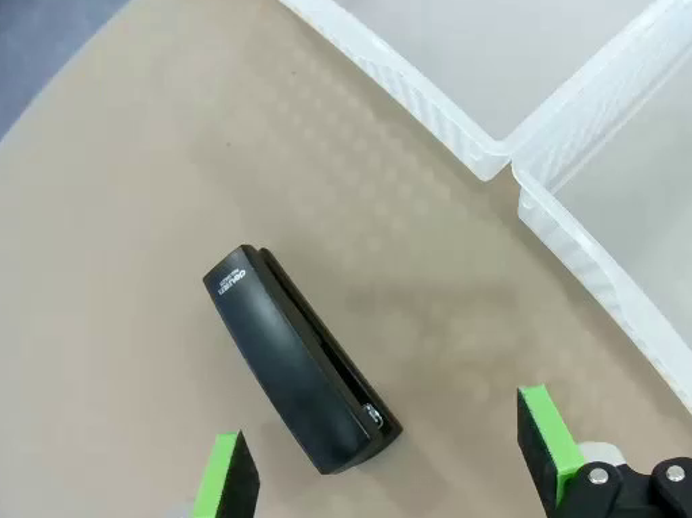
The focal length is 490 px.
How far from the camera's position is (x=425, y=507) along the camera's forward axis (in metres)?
0.227

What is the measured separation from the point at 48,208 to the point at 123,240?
77mm

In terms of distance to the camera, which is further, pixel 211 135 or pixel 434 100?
pixel 211 135

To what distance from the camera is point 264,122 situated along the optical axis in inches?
10.80

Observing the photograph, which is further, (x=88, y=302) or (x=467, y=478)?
(x=88, y=302)

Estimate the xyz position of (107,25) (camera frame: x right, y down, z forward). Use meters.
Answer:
(-0.181, -0.178, 0.313)

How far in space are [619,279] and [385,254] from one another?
0.121 meters

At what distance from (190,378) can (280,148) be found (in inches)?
5.43

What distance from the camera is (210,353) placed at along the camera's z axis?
26.0 centimetres

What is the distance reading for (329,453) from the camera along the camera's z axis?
0.189m

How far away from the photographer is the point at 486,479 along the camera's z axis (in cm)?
22.4

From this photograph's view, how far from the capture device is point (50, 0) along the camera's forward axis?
160.1 cm

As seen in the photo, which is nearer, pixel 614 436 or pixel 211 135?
pixel 614 436

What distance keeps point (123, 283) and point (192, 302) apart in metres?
0.051

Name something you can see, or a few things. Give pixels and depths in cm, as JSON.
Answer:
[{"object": "black stapler", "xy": [301, 360], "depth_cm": 20.4}]

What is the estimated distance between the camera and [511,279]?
236 millimetres

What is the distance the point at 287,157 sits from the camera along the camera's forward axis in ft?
0.880

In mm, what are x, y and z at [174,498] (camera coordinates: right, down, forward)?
(-102, 138, 252)
